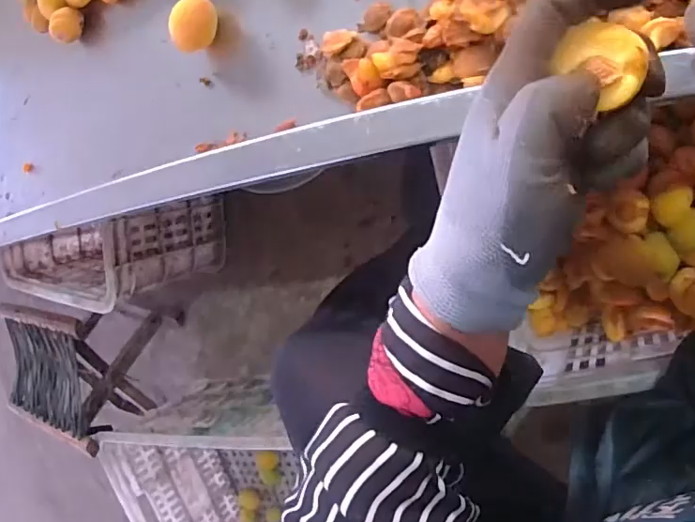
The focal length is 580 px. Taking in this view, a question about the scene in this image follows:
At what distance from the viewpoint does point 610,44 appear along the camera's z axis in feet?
0.677

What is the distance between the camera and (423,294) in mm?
252

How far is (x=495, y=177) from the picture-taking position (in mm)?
207

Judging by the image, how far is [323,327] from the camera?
0.415 m

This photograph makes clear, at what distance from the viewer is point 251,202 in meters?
0.978

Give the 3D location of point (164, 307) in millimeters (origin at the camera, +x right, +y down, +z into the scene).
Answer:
(-364, 93, 1091)

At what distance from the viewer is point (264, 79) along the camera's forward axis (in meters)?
0.477

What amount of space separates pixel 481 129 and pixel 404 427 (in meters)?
0.149

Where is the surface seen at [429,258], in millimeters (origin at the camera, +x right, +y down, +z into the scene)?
(35, -1, 246)

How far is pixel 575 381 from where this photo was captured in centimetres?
51.4

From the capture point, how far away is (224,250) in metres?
1.010

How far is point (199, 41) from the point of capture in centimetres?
42.4

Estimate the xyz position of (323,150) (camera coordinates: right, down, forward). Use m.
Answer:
(-0.016, -0.068, 0.357)
